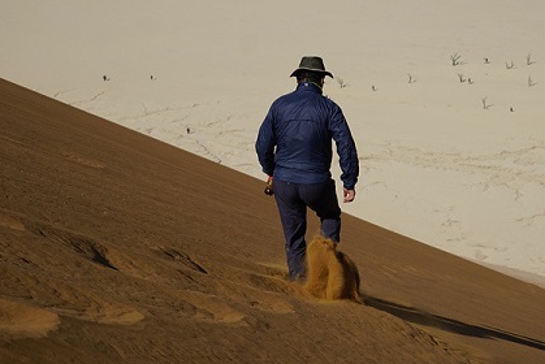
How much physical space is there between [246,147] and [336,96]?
304 centimetres

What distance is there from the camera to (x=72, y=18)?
1018 inches

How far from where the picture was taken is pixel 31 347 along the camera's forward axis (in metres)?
2.90

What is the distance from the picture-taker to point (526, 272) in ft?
38.0

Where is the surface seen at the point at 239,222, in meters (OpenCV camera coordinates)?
(-0.27, 0.34, 8.06)

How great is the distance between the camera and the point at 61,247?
4.58 metres

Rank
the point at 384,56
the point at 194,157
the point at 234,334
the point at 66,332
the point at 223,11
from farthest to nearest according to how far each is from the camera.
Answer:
1. the point at 223,11
2. the point at 384,56
3. the point at 194,157
4. the point at 234,334
5. the point at 66,332

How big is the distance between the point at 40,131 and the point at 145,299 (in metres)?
5.21

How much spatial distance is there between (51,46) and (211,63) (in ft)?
15.4

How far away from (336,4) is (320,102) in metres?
20.2

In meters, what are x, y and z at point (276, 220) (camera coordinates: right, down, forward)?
(0.04, 0.36, 9.03)

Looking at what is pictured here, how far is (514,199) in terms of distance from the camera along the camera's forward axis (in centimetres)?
1341

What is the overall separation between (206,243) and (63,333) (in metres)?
3.35

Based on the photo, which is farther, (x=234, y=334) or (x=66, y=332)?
(x=234, y=334)

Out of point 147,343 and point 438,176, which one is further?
point 438,176

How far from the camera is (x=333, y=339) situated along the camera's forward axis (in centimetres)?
439

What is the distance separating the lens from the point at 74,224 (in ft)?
18.2

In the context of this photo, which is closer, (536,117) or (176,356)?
(176,356)

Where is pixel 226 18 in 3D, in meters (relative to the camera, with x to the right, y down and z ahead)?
(-1.16, -4.16, 24.67)

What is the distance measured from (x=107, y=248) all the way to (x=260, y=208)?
15.1 ft

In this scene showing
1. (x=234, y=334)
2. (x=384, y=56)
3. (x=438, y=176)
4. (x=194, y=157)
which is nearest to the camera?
(x=234, y=334)

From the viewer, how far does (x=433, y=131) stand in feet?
52.9

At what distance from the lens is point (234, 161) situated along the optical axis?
49.7 ft
